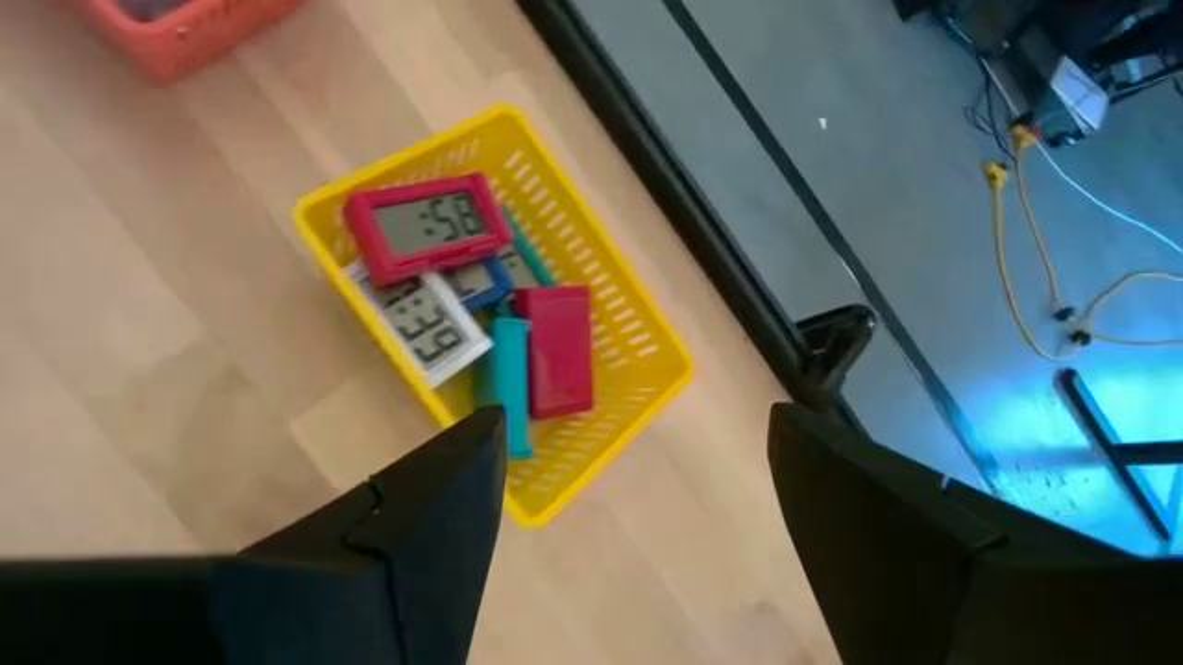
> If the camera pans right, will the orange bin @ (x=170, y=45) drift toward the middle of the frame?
no
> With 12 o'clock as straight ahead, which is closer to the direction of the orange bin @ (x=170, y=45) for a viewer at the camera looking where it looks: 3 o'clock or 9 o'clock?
9 o'clock
